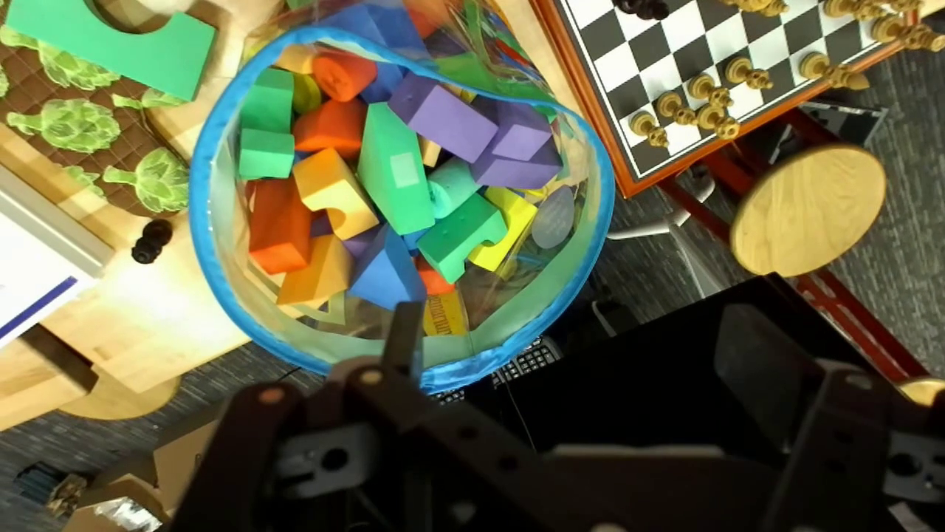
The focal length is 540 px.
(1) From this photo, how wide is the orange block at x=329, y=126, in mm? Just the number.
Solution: 50
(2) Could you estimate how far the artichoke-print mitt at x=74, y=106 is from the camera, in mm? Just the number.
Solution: 538
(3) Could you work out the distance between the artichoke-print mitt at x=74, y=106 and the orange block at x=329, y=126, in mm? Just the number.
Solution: 319
